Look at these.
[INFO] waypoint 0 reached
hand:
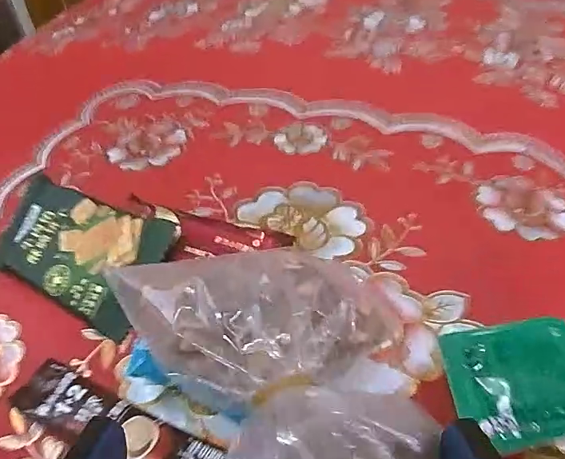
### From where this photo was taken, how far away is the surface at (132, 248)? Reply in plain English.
0.194 m.

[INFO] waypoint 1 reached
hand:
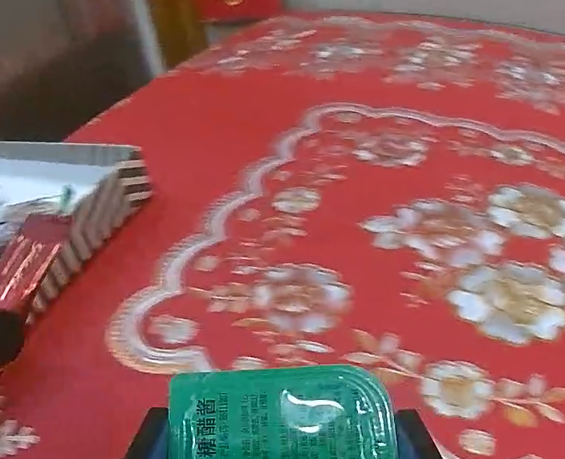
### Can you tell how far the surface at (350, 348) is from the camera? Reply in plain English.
Its depth is about 0.210 m.

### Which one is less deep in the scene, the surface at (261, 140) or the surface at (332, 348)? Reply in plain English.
The surface at (332, 348) is the nearer one.

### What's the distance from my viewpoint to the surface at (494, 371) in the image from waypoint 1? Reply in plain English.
Roughly 0.188 m from the viewpoint.

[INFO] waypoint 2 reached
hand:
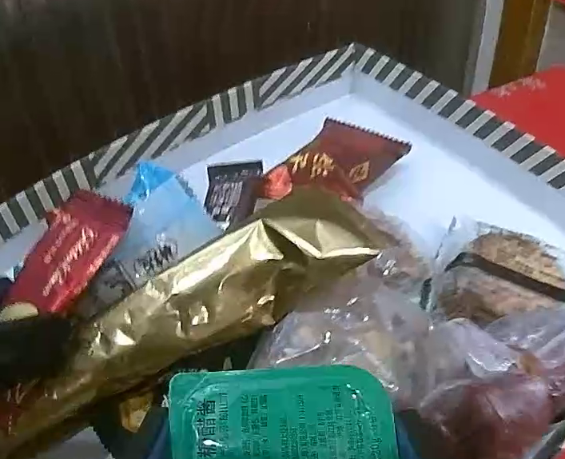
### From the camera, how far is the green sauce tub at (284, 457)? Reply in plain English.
Its depth is about 0.100 m.

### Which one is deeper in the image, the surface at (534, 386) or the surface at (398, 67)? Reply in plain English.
That's the surface at (398, 67).

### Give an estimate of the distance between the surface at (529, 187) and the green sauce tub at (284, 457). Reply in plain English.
Best guess: 0.198 m.

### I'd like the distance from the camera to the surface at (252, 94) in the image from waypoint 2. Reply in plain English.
0.266 m, roughly.

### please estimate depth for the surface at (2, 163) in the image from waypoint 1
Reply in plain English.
Roughly 0.397 m from the viewpoint.

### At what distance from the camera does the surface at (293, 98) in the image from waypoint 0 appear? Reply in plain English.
It's roughly 0.289 m from the lens.

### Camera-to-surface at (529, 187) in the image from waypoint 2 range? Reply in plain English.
About 0.232 m from the camera.

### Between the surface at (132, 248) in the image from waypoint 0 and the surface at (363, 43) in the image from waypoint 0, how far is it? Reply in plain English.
About 0.231 m, straight-line.

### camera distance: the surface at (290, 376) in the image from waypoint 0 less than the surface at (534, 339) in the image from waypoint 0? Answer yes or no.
Yes.

